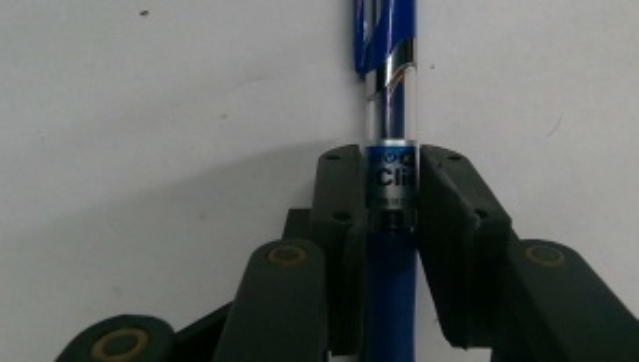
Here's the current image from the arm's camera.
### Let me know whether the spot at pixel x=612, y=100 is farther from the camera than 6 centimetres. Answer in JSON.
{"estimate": true}

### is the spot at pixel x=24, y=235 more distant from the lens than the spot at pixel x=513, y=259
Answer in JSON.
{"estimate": true}

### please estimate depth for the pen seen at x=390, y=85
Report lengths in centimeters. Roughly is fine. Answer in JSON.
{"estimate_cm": 9}

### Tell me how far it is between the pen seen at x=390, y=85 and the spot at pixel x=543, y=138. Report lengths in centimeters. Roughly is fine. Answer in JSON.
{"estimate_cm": 5}

